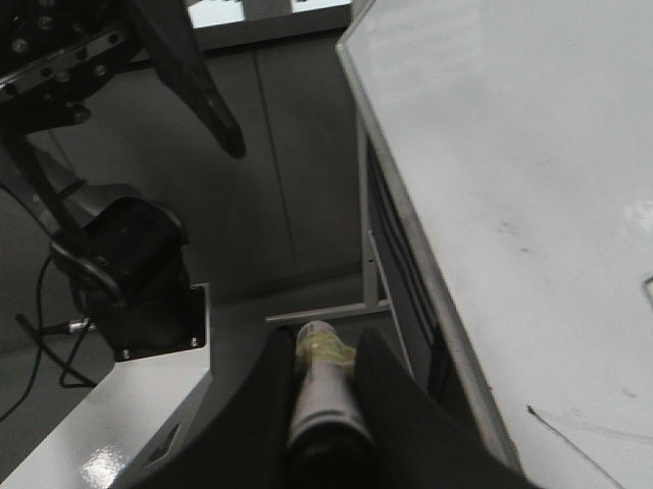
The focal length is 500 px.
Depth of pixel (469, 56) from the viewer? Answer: 499 mm.
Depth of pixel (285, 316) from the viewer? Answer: 1348 mm.
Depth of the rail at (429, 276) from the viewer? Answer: 433 mm.
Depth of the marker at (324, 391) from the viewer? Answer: 91 mm.
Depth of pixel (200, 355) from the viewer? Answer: 488 mm.
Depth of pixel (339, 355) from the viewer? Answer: 114 mm.
